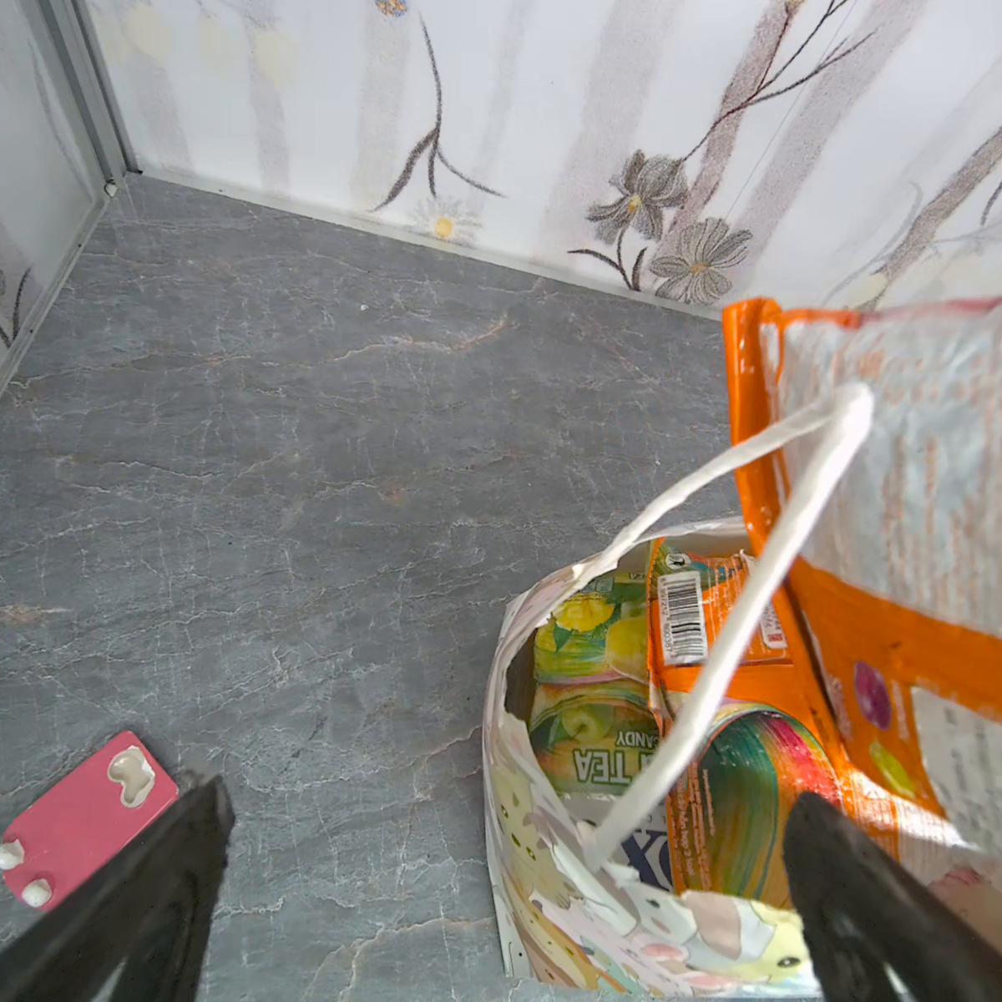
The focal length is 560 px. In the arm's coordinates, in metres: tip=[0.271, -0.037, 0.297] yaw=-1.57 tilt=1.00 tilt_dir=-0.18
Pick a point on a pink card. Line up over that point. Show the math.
Pink card: pixel (106, 802)
Where the gripper would land: (373, 829)
Gap right in the image ≈ -0.144 m
Gap up in the image ≈ 0.013 m
Image right, in the arm's axes = (cos(yaw), sin(yaw)) = (cos(-1.57), sin(-1.57)) = (0.001, -1.000)
Image up, in the arm's axes = (-sin(yaw), cos(yaw)) = (1.000, 0.001)
Move = gap right * image right + gap up * image up = -0.144 * (0.001, -1.000) + 0.013 * (1.000, 0.001) = (0.013, 0.144) m
New position = tip + move = (0.271, -0.037) + (0.013, 0.144) = (0.284, 0.107) m
Distance to move = sqrt(0.013^2 + 0.144^2) = 0.145 m
Already lined up (within 0.02 m)? 0.145 >= 0.02, so no
